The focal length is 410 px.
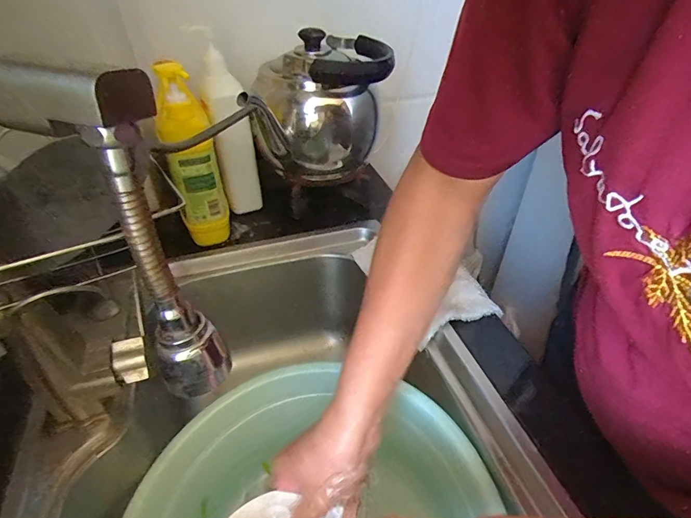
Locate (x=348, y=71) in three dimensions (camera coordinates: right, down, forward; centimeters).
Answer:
(0.4, -26.0, 56.1)

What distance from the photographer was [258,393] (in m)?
0.502

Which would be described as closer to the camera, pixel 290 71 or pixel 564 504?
pixel 564 504

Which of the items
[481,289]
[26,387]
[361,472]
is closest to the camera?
[361,472]

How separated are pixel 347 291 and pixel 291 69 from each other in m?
0.339

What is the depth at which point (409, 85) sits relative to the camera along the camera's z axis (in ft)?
2.769

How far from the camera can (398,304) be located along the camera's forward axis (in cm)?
31.5

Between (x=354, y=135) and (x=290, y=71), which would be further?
(x=354, y=135)

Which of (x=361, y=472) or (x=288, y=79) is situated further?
(x=288, y=79)

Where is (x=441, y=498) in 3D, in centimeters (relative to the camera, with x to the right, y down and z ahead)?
(9.5, 23.7, 40.1)

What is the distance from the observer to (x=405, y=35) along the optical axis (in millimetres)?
785

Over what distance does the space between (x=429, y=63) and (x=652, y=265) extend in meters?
0.777

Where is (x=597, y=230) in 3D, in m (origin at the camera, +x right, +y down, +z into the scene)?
(0.129, -0.015, 0.208)

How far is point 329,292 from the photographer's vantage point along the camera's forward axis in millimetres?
651

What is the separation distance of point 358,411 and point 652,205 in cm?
22.9

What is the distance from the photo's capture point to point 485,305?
511mm

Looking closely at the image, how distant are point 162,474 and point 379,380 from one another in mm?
299

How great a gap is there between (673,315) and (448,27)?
824 mm

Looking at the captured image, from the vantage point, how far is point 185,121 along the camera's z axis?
50.1 centimetres

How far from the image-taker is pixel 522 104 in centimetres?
23.4

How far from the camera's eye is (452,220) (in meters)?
0.317

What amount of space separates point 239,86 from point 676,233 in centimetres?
59.1

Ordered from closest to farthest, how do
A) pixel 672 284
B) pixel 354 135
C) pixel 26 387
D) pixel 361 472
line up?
pixel 672 284, pixel 361 472, pixel 26 387, pixel 354 135
